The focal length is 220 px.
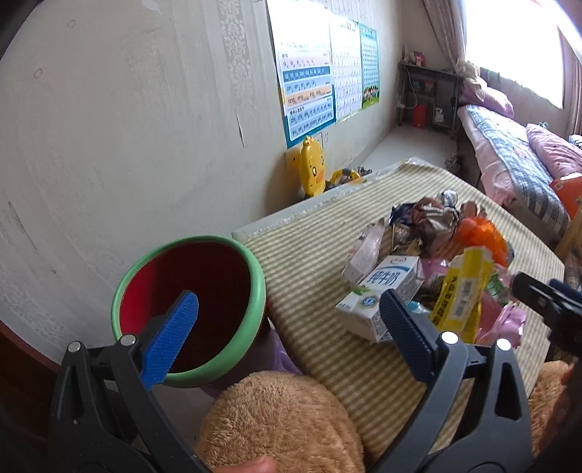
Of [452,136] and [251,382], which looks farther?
[452,136]

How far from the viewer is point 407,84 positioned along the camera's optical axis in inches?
72.78

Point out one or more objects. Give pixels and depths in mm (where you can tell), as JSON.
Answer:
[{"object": "dark shelf", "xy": [429, 95], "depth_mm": 1812}, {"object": "striped table", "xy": [320, 276], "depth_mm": 307}, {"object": "yellow duck toy", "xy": [312, 169], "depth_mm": 788}, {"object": "bed", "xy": [516, 160]}, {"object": "orange wrapper", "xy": [483, 233]}, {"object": "white milk carton", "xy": [378, 295]}]

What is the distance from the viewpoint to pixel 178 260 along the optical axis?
366 mm

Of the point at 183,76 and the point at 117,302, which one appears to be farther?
the point at 183,76

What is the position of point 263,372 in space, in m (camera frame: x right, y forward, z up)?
(-0.027, 0.198, -0.150)

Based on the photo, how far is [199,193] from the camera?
0.545 metres

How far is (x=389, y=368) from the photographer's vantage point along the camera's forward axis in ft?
0.647

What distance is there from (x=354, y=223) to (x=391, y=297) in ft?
0.955

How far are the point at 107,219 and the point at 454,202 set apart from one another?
27.43 inches

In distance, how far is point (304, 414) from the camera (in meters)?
0.143

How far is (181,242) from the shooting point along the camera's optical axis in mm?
359

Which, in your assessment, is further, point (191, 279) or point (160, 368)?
point (191, 279)

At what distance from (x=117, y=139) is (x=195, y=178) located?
23.0 cm

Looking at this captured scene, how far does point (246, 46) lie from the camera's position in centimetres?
45.6

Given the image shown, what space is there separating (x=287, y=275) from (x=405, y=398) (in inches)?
8.95

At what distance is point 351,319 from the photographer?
21.3cm

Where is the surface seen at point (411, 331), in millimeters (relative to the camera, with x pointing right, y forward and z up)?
(49, 73, -41)
